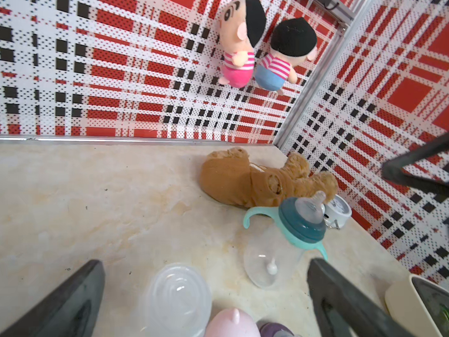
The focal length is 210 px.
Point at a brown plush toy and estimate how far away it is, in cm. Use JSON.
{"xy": [246, 185], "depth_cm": 43.8}
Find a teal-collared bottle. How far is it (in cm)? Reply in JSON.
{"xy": [303, 237], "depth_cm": 28.4}
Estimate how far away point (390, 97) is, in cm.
63.0
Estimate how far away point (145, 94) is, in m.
0.548
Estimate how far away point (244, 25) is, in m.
0.428
